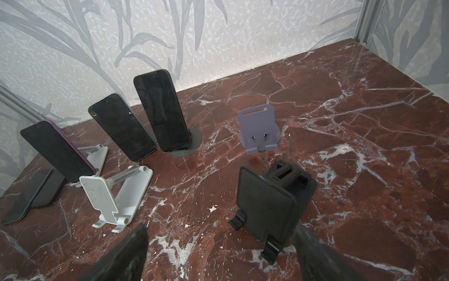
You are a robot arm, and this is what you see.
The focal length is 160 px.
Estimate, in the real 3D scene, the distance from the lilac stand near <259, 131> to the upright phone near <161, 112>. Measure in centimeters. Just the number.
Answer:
18.4
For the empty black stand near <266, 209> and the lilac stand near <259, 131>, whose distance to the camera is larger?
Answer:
lilac stand
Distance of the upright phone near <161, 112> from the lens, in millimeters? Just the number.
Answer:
299
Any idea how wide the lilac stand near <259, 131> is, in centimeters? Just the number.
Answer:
6.7
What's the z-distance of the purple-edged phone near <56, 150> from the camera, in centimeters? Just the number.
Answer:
35.4
